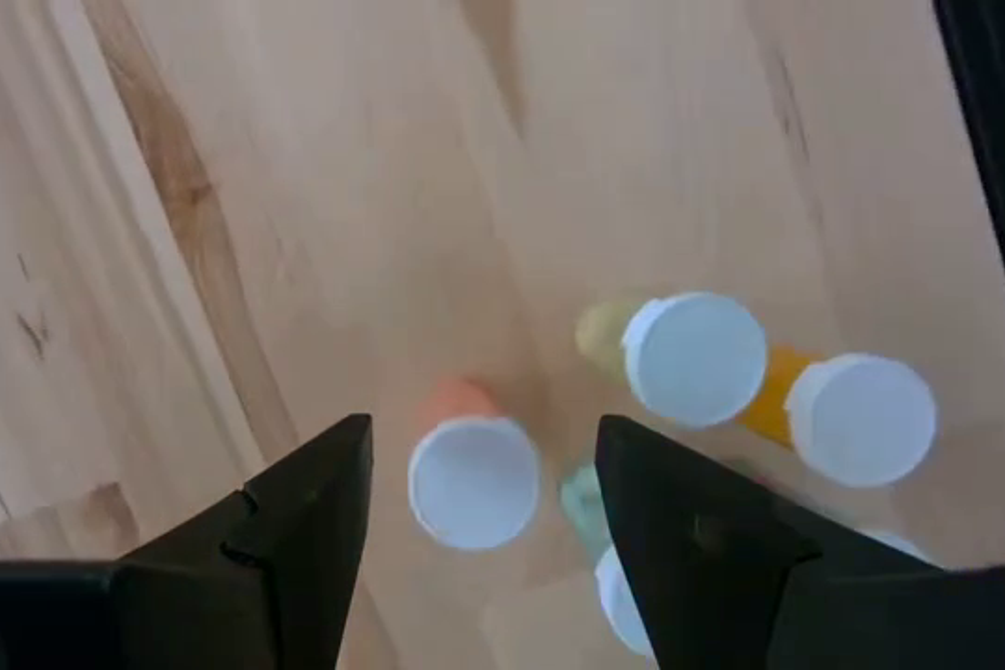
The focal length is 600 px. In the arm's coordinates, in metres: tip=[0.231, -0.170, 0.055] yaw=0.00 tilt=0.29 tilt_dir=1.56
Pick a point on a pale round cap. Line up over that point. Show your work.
Pale round cap: at (477, 464)
Spot straight below the gripper: (492, 433)
Offset right in the picture ≈ -0.004 m
Offset up in the picture ≈ -0.006 m
Picture right, in the arm's axes = (cos(yaw), sin(yaw)) = (cos(0.00), sin(0.00)) = (1.000, 0.000)
Picture up, in the arm's axes = (-sin(yaw), cos(yaw)) = (0.000, 1.000)
Move = offset right × picture right + offset up × picture up = -0.004 × (1.000, 0.000) + (-0.006) × (0.000, 1.000) = (-0.004, -0.006) m
Target = tip + move = (0.231, -0.170) + (-0.004, -0.006) = (0.227, -0.176) m
Distance to move = √((-0.004)² + (-0.006)²) = 0.007 m
Lined up before the move (within 0.02 m)? 0.007 < 0.02, so yes
